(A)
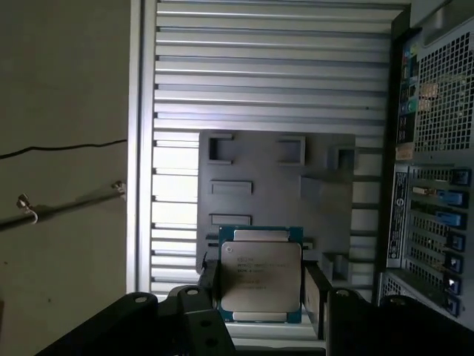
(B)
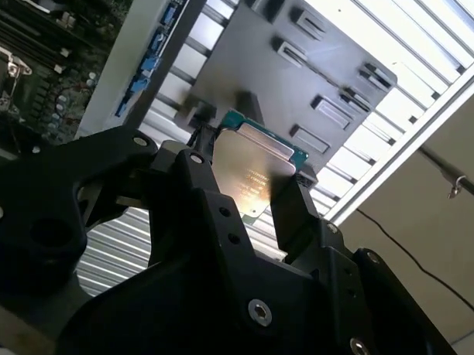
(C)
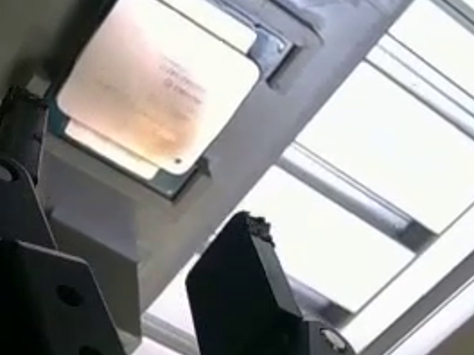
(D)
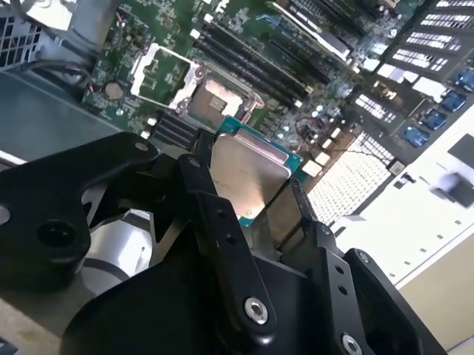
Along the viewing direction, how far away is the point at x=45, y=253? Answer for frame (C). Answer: 8.8 cm
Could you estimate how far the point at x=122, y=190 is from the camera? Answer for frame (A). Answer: 91.6 cm
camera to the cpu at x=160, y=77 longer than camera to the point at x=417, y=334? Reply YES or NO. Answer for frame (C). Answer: NO
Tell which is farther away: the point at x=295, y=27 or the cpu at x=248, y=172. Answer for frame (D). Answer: the point at x=295, y=27
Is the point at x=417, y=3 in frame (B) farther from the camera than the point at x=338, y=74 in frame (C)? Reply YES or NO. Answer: YES
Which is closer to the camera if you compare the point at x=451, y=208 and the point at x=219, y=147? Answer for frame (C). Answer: the point at x=219, y=147
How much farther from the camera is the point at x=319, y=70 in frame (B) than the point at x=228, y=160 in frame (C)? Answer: 16.4 cm
